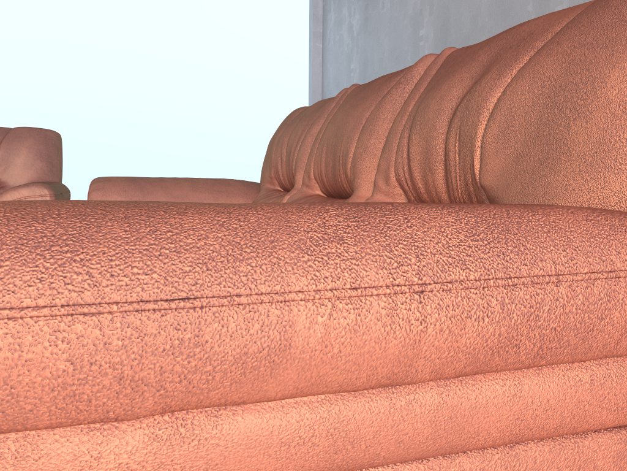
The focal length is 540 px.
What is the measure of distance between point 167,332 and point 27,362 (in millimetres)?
80

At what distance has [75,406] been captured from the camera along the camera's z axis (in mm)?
336

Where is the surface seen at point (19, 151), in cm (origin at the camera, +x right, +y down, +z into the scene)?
(-157, -45, 290)

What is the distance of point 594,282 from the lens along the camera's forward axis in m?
0.44

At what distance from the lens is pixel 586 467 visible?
1.70ft

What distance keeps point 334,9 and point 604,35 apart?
4030mm

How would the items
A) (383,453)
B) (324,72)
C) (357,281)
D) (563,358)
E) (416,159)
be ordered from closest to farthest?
(357,281), (383,453), (563,358), (416,159), (324,72)

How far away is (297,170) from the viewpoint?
181 centimetres

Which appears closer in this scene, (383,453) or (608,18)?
(383,453)

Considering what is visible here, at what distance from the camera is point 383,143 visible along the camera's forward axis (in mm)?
1266

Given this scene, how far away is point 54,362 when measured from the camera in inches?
12.6

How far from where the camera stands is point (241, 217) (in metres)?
0.39

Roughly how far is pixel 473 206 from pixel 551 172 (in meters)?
0.31

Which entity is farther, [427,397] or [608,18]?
[608,18]

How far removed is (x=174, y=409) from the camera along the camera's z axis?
36 cm

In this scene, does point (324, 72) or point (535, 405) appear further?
point (324, 72)

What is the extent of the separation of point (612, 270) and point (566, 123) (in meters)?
0.32

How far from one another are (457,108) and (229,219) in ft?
2.27

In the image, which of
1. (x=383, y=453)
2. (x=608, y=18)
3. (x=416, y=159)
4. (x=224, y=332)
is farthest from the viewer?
(x=416, y=159)

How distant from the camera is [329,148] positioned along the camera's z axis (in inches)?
60.7

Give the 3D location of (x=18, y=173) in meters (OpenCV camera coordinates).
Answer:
(-1.56, -0.33, 2.88)

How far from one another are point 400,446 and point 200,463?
16cm

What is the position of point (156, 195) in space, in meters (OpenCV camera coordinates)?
(-0.63, -0.16, 2.19)
